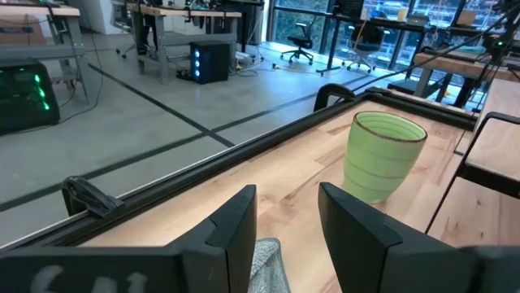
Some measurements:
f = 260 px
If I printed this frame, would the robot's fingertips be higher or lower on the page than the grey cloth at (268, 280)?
higher
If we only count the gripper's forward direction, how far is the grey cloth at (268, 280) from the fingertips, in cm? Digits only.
8.0
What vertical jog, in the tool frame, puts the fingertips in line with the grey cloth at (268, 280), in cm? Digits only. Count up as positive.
-13.1
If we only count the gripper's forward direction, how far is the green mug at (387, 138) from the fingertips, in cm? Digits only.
18.7
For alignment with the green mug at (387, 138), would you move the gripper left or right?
right
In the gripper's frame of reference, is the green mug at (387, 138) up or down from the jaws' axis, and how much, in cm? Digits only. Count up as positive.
-3.5
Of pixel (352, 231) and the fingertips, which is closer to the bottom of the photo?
pixel (352, 231)
